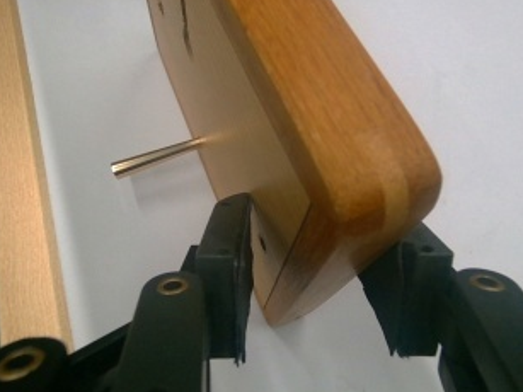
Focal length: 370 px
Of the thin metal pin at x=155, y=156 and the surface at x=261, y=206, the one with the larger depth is the thin metal pin at x=155, y=156.
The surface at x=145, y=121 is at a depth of 195 millimetres.
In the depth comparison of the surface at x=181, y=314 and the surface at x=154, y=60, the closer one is the surface at x=181, y=314.
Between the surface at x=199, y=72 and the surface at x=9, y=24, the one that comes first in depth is the surface at x=199, y=72.
